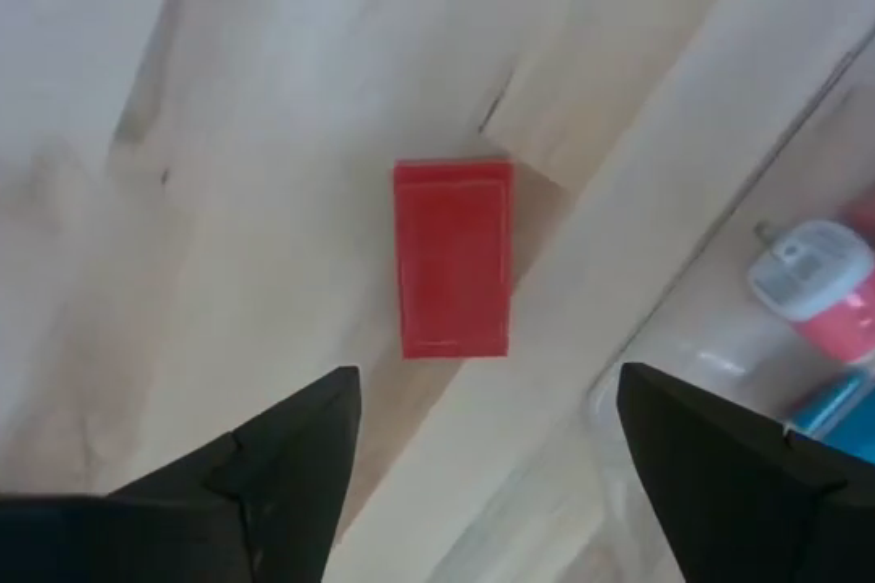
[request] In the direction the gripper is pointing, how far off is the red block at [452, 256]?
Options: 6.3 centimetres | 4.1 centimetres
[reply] 6.3 centimetres
